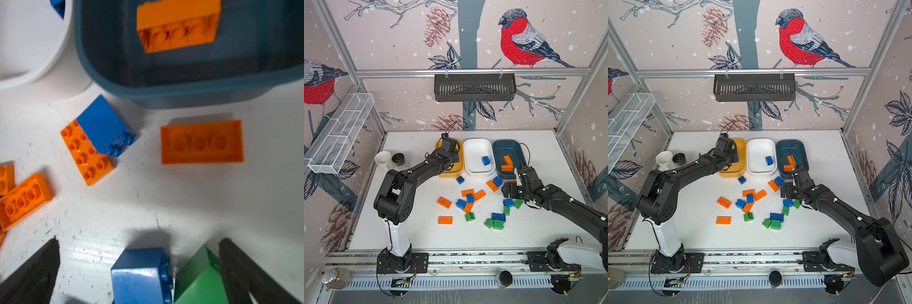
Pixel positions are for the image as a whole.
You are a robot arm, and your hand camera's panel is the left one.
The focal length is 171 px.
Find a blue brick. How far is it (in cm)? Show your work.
Location: (139, 273)
Endpoints: (111, 278), (170, 275)
Apparent size = √((170 - 111)² + (278 - 275)²) = 59 px
True size ≈ 4.5 cm
Distance from the camera = focal length × true size / apparent size = 171 × 4.5 / 59 = 13.0 cm
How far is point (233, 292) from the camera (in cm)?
8.0
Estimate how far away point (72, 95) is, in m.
0.181
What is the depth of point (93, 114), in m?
0.149
